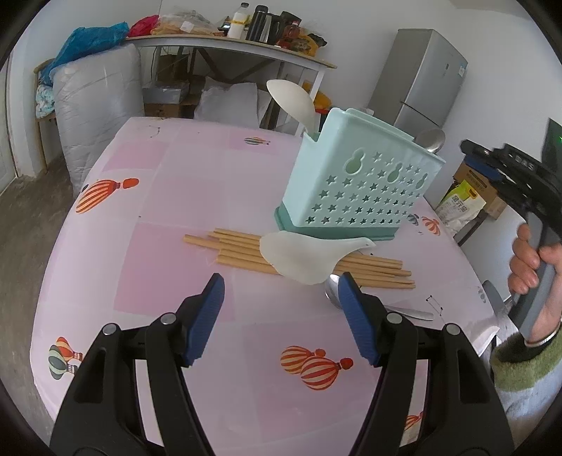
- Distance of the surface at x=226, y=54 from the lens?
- I'd say 138.7 cm.
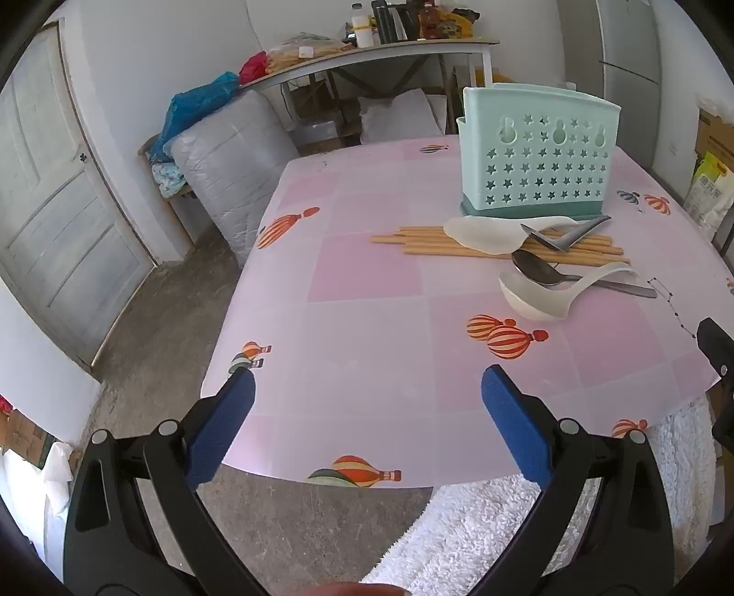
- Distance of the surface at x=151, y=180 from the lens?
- I'd say 102.3 cm.
